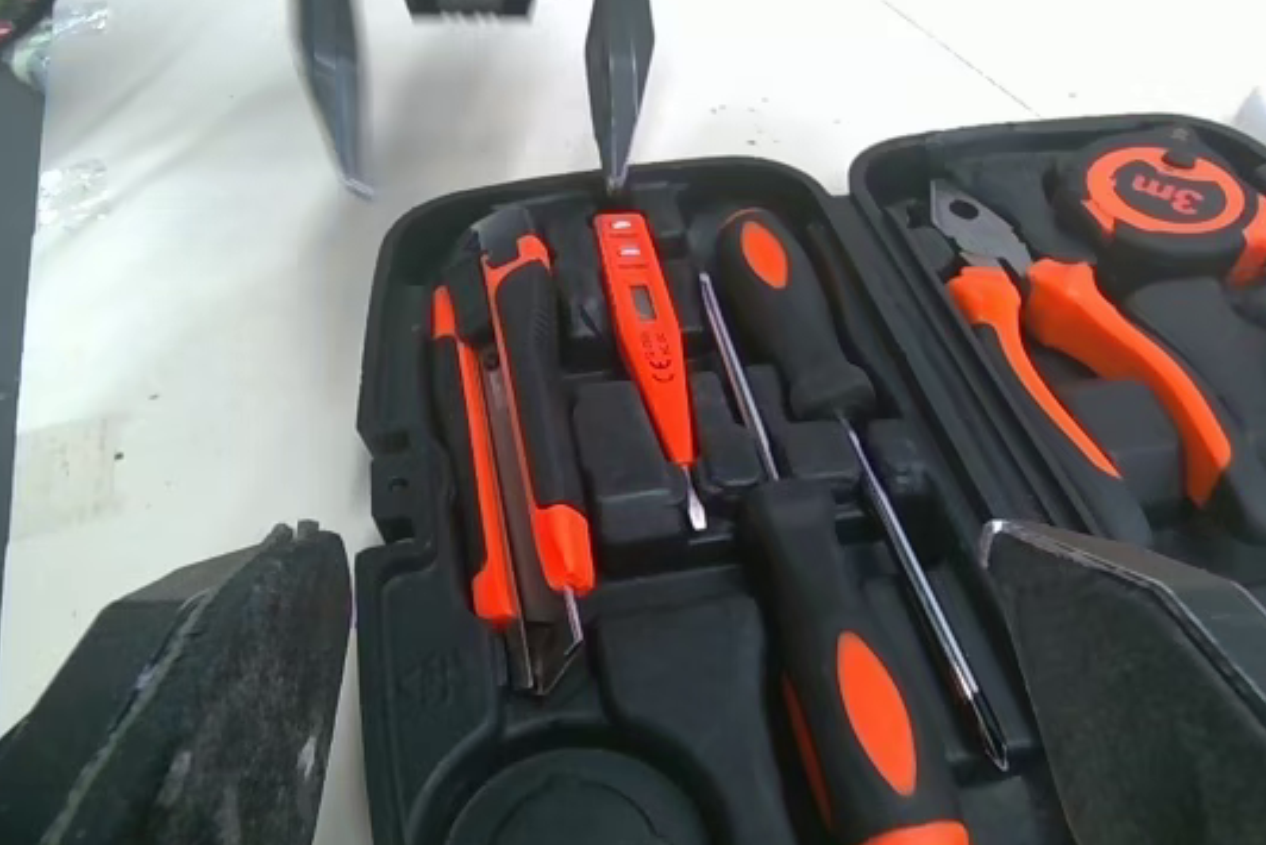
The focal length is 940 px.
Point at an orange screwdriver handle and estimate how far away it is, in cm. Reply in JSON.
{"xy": [879, 777], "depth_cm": 16.7}
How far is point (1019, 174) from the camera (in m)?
0.307
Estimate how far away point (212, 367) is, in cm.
29.9
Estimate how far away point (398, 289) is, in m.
0.280
